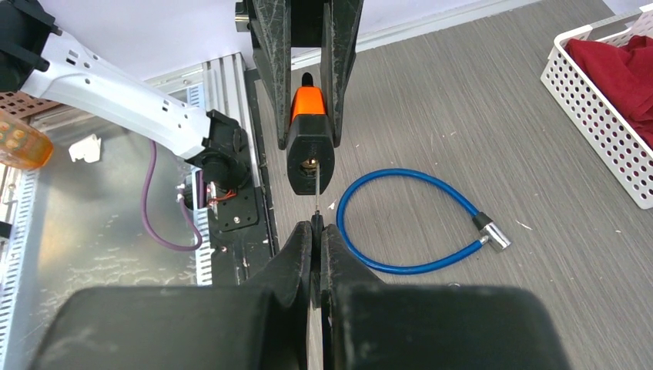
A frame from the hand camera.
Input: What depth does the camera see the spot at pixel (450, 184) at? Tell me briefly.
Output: Looks like 542 millimetres.
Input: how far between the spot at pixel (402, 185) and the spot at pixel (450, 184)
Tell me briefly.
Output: ~76 millimetres
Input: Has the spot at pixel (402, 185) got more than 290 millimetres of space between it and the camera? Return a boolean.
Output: True
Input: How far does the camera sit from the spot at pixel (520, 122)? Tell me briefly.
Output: Close to 567 millimetres.
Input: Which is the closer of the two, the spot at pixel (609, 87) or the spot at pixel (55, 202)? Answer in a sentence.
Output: The spot at pixel (609, 87) is in front.
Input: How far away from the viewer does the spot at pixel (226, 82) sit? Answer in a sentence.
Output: The depth is 715 millimetres.
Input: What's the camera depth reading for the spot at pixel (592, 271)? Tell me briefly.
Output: Close to 457 millimetres.
